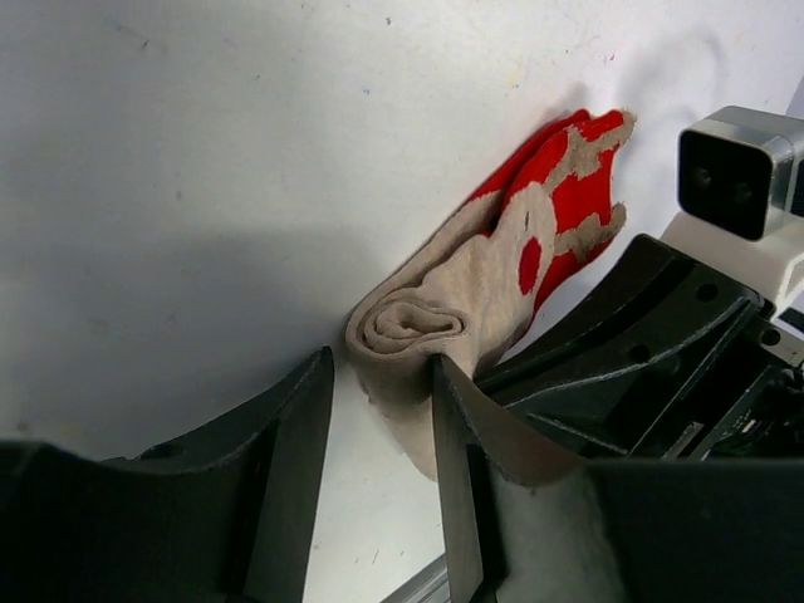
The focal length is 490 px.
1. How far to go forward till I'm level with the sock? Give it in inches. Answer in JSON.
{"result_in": 1.1}
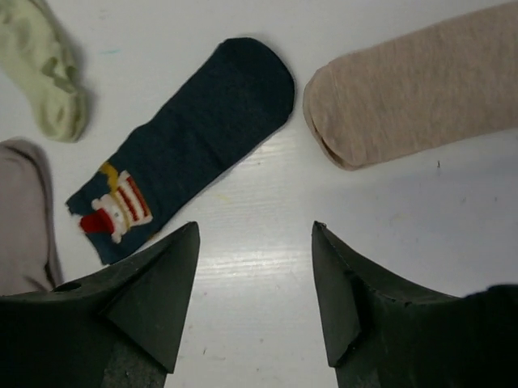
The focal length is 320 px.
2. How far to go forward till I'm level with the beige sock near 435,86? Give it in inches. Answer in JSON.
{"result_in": 4.3}
